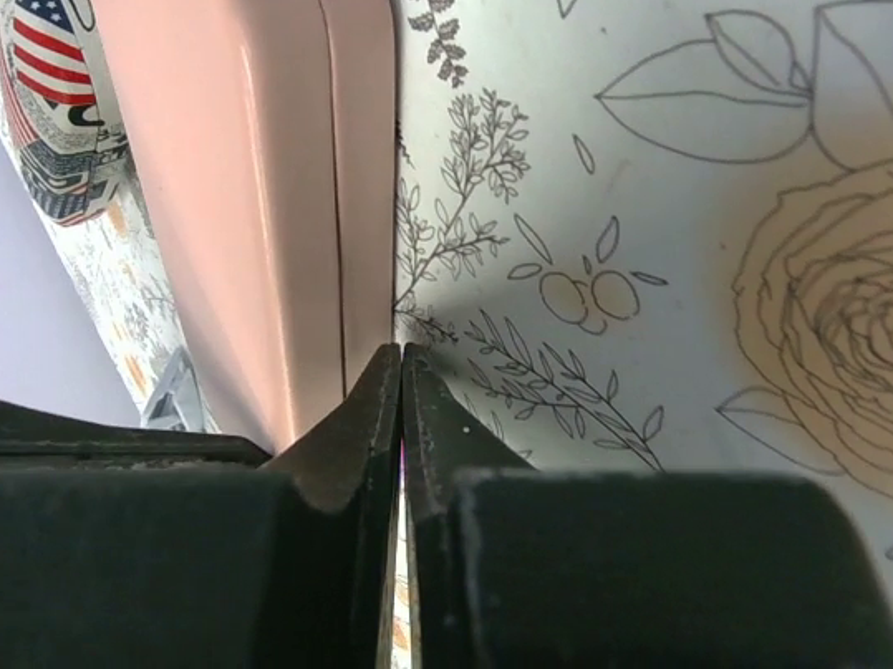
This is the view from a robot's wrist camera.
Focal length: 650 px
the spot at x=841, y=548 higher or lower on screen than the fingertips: lower
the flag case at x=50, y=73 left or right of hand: left
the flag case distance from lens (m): 0.20
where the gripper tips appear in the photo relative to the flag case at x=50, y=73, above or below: below
